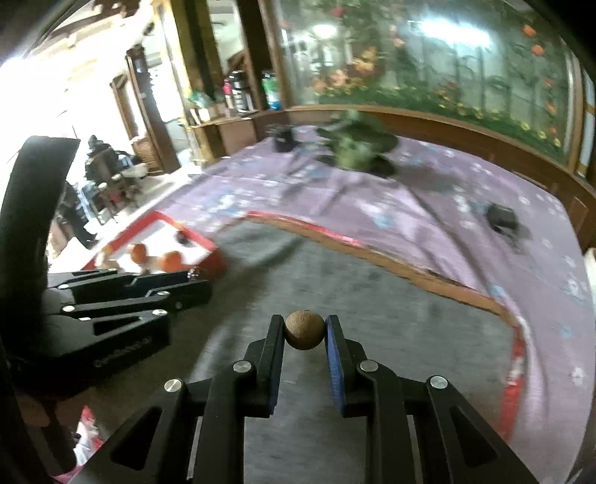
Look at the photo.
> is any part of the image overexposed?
Yes, the upper left is blown out by bright light.
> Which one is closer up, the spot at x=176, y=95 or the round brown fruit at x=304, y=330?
The round brown fruit at x=304, y=330
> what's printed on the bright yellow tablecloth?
The tablecloth is purple, not yellow, and has a pattern of pale flowers.
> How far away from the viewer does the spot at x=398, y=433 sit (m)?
0.045 m
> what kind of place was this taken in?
indoors, at a cloth-covered table
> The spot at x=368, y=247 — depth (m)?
0.241 m
